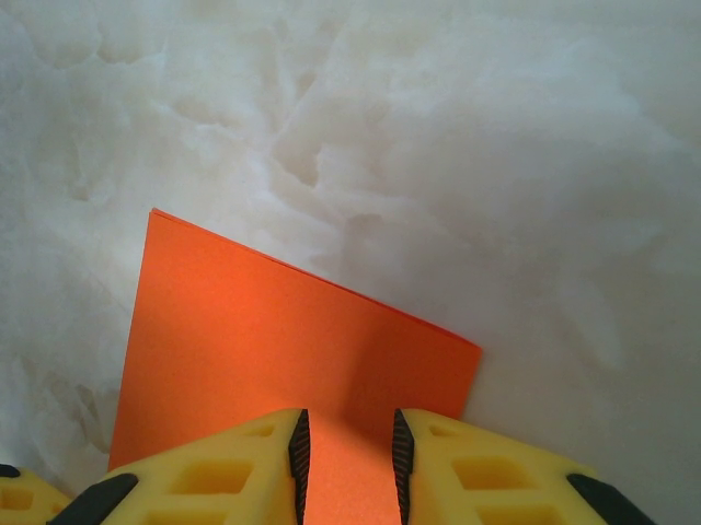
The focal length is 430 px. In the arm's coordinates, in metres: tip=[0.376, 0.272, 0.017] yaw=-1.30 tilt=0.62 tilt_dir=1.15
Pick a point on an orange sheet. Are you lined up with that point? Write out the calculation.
Orange sheet: pixel (242, 336)
Spot straight below the gripper: (363, 421)
Offset right in the image ~ -0.035 m
Offset up in the image ~ 0.016 m
Image right, in the arm's axes = (cos(yaw), sin(yaw)) = (cos(-1.30), sin(-1.30)) = (0.267, -0.964)
Image up, in the arm's axes = (-sin(yaw), cos(yaw)) = (0.964, 0.267)
Move = offset right * image right + offset up * image up = -0.035 * (0.267, -0.964) + 0.016 * (0.964, 0.267) = (0.006, 0.038) m
Target = tip + move = (0.376, 0.272) + (0.006, 0.038) = (0.382, 0.310) m
Length of the move = sqrt(0.006**2 + 0.038**2) = 0.038 m
Lined up (within 0.02 m)? 0.038 >= 0.02, so no
